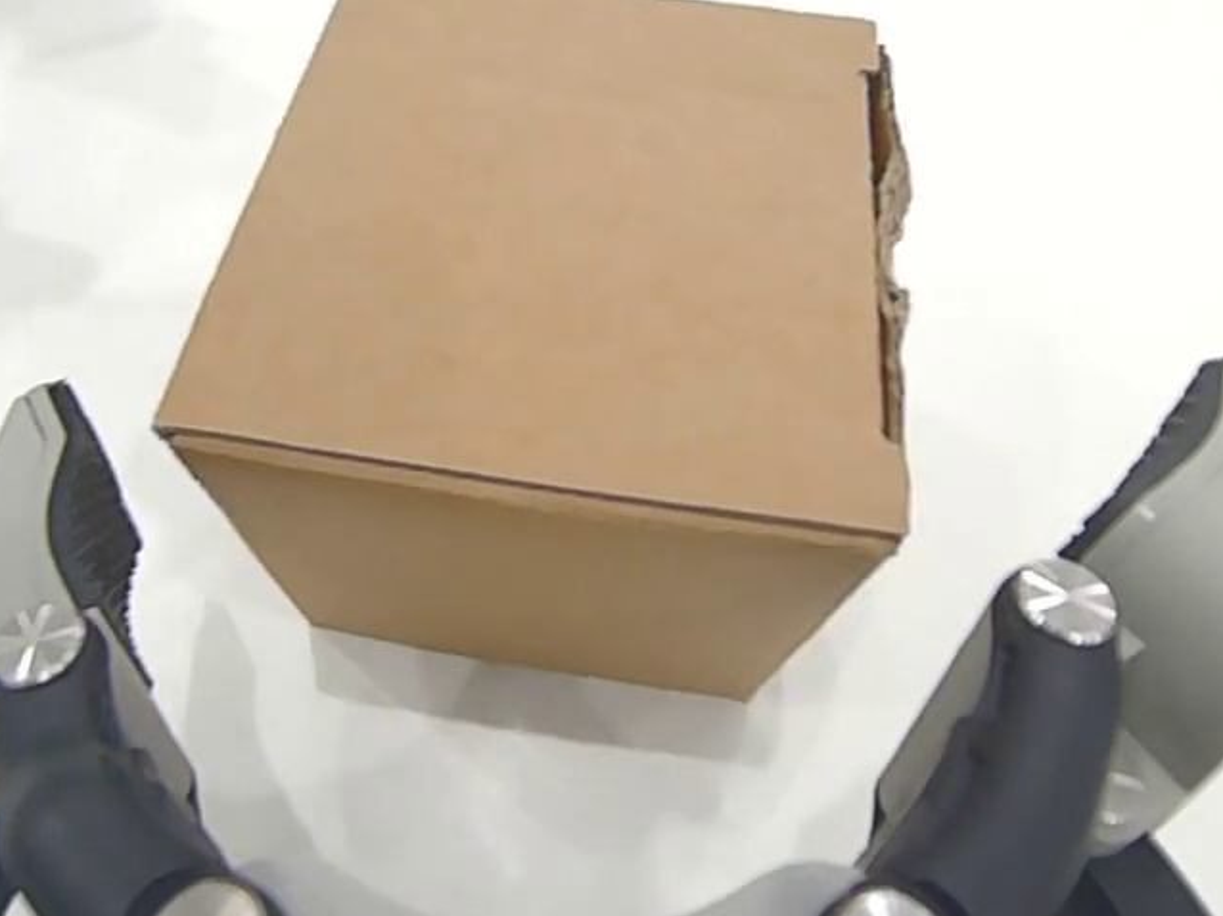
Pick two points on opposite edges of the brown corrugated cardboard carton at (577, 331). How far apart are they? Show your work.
Real size ~ 6.9 cm
Endpoints: (210, 287), (898, 371)
Apparent size = sqrt((898 - 210)**2 + (371 - 287)**2) = 693 px
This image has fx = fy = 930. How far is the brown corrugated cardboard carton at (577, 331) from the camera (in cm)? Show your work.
Distance = focal length * real size / apparent size = 930 * 6.9 / 693 = 9.3 cm
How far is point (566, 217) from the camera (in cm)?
9.7
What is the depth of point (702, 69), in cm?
10.9
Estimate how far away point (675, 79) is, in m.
0.108
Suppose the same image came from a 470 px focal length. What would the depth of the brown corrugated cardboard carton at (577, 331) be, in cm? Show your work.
Distance = focal length * real size / apparent size = 470 * 6.9 / 693 = 4.7 cm
